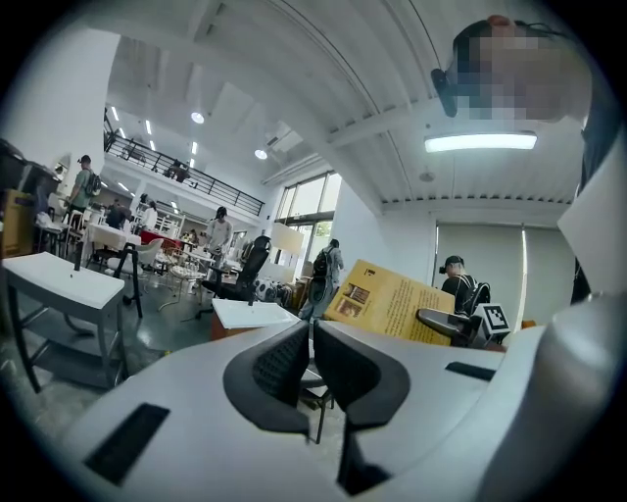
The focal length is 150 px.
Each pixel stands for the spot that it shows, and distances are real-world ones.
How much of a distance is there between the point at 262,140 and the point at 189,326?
6215mm

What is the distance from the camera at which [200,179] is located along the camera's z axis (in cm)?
501.5

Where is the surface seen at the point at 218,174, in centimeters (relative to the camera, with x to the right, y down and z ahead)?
(-416.2, -330.3, 545.3)

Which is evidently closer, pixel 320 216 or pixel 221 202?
pixel 320 216

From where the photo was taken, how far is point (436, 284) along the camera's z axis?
2.20 meters

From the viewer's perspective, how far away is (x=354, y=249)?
11.198 ft

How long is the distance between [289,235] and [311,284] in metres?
2.06

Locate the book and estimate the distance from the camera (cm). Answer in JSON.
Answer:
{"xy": [398, 304], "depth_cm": 25.0}

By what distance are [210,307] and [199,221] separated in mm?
5562

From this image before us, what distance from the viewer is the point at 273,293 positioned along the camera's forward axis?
2.87 metres

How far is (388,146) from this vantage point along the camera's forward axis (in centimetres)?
167.7

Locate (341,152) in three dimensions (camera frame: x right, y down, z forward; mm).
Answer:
(398, -1386, 1884)

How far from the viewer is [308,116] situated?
4.696 ft

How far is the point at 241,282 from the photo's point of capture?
1.59 metres

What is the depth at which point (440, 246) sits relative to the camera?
2.33 meters

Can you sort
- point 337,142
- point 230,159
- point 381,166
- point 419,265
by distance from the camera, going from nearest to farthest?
point 337,142 < point 381,166 < point 419,265 < point 230,159

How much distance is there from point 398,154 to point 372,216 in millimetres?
1703

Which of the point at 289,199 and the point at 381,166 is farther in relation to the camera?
the point at 289,199
